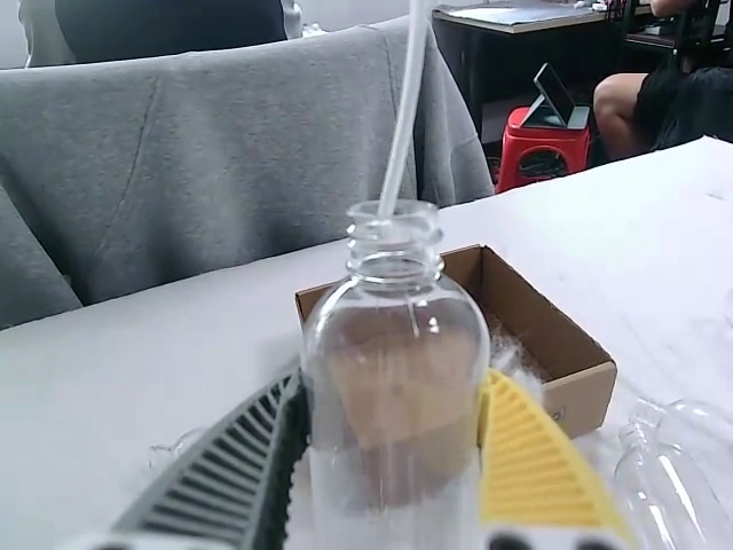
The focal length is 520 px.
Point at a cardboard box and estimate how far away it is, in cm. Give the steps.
Pixel: (528, 309)
Edge pixels: (477, 246), (604, 418)
Apparent span = √((604 − 477)² + (418 − 246)²) = 214 px
Physical span ≈ 13.9 cm
Distance = focal length × physical span ÷ apparent span = 520 × 13.9 ÷ 214 = 33.8 cm
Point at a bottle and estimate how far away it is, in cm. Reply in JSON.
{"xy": [676, 512], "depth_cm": 26.0}
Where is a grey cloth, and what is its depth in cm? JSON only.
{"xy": [162, 171], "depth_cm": 47.0}
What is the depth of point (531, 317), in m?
0.33
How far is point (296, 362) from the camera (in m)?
0.39
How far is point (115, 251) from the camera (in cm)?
50.2
